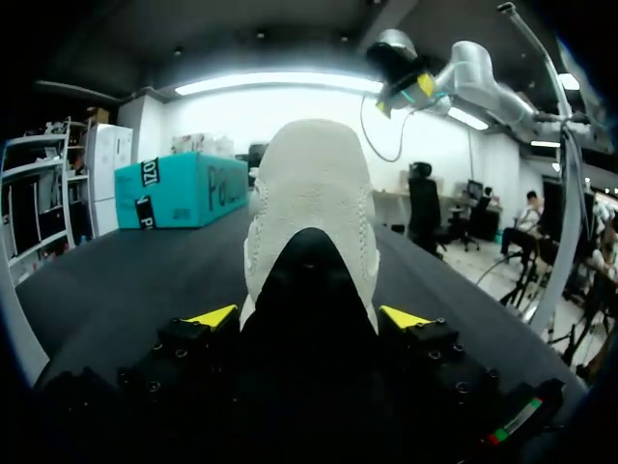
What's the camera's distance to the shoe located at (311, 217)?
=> Close to 0.07 meters.
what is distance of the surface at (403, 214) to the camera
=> About 3.31 meters from the camera.
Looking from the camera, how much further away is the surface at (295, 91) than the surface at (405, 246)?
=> Estimated 2.41 meters.
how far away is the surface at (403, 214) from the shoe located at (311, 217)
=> Estimated: 3.65 meters.
